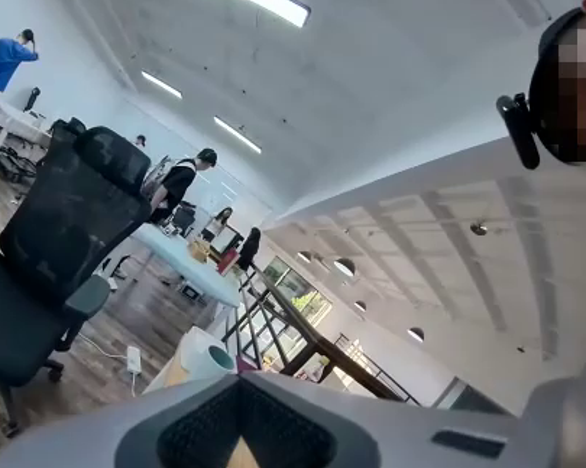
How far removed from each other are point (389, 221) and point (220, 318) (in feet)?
15.737

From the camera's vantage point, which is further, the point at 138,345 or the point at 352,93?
the point at 352,93

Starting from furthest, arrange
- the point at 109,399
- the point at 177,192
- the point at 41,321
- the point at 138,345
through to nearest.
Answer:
the point at 177,192 > the point at 138,345 > the point at 109,399 > the point at 41,321

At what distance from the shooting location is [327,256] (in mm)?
7618

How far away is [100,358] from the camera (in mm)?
863

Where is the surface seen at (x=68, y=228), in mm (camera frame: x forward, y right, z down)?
(576, -855, -53)

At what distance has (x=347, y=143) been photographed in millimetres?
4050

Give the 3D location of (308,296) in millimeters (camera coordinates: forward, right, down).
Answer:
(7367, 587, 2126)

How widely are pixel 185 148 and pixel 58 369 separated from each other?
543.3cm

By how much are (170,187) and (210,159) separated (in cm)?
53.0

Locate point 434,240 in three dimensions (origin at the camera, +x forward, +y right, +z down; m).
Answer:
(4.537, 3.038, 0.069)

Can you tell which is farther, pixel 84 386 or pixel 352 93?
pixel 352 93

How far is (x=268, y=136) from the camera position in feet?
17.335

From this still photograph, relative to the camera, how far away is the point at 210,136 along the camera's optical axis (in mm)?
5148

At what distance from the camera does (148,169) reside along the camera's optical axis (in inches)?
30.41

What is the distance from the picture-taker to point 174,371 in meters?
0.417

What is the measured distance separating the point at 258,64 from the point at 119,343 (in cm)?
445.5

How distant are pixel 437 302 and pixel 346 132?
579.4 centimetres

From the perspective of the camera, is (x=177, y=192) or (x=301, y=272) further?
(x=301, y=272)

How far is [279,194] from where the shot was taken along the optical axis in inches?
225.92

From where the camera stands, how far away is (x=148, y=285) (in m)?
2.232

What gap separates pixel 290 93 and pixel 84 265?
413.9 cm

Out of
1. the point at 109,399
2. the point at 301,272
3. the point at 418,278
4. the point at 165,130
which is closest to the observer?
the point at 109,399
